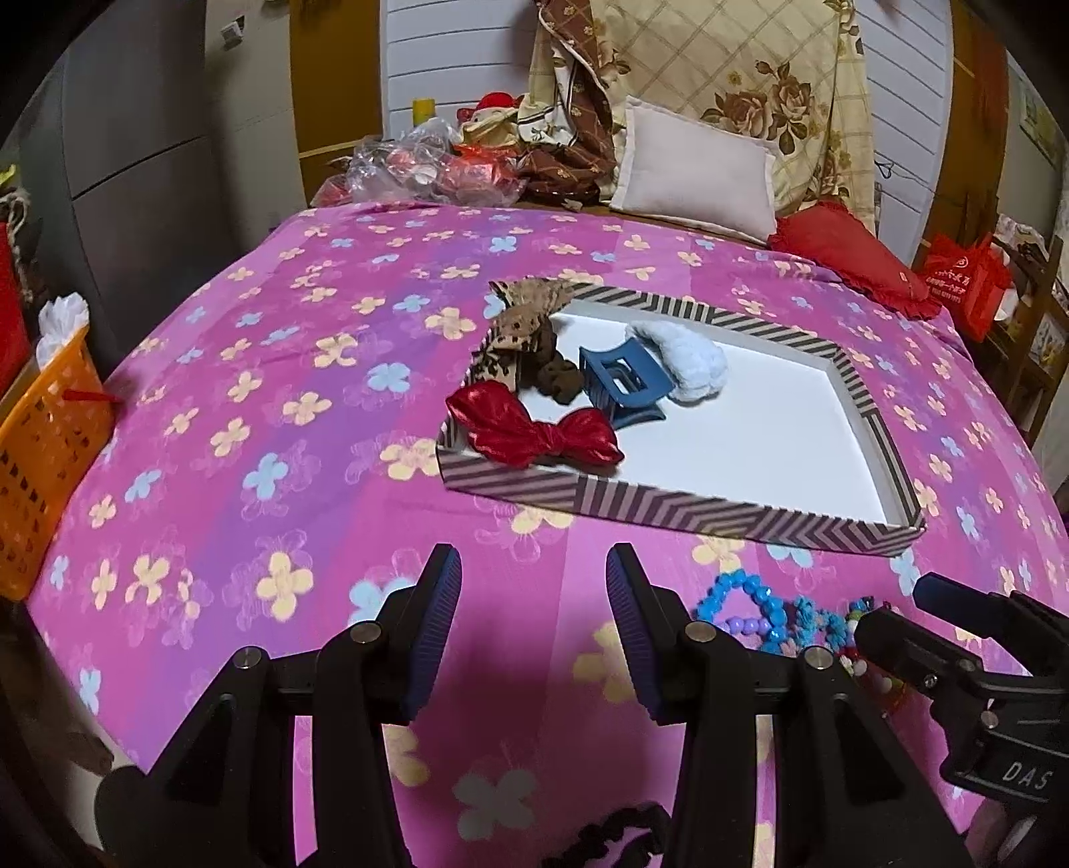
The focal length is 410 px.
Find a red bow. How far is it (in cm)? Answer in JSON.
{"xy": [499, 423], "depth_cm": 23.1}
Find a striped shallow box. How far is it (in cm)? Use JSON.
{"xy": [466, 471], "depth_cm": 22.3}
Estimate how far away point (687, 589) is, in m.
0.203
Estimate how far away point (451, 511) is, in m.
0.234
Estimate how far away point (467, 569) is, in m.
0.210
